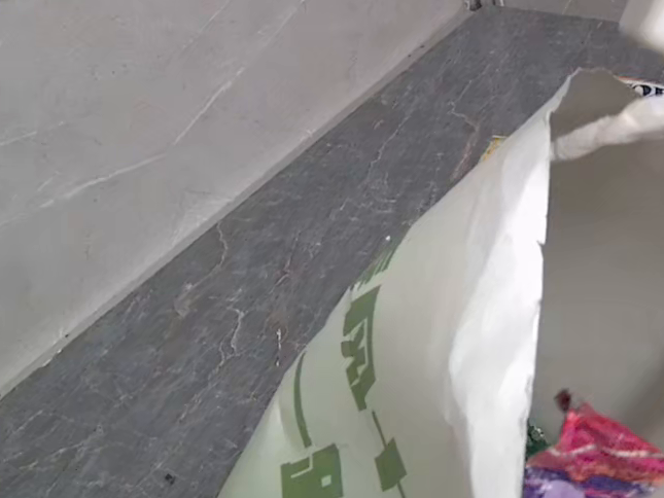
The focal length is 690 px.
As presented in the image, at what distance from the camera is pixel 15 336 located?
592 mm

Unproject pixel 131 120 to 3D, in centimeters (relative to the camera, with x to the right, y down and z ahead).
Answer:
(-15.1, -9.6, 61.3)

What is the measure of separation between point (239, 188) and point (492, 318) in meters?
0.587

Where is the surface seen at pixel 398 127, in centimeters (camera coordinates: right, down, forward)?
(7.0, -11.1, 67.7)

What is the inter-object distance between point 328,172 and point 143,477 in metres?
0.297

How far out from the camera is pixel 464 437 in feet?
0.297

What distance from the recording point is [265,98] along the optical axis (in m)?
0.692

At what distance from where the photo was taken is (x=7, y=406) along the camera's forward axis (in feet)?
1.814

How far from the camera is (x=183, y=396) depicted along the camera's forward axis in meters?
0.502

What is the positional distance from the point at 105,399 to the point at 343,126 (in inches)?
12.80

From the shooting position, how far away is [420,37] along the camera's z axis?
803 millimetres

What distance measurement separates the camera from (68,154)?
58.8 centimetres

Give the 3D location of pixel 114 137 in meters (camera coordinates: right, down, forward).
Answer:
(-0.162, -0.082, 0.609)

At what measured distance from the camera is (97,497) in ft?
1.521

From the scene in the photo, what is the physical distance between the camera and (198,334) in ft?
1.788
